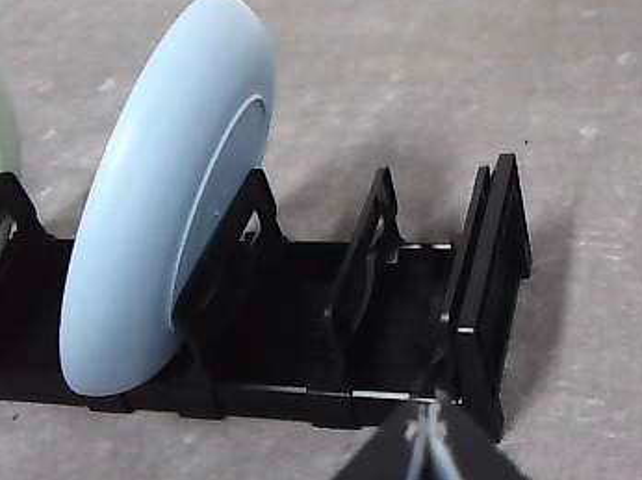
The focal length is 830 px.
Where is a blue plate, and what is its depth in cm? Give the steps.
Pixel: (164, 241)
Edges: (78, 391), (248, 9)
Size in pixels = √((248 - 78)² + (391 - 9)²) = 418 px
Physical size ≈ 18.0 cm
Depth = focal length × physical size / size in pixels = 830 × 18.0 / 418 = 35.7 cm
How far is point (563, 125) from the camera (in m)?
0.55
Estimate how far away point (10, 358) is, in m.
0.46
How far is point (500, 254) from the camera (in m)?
0.39
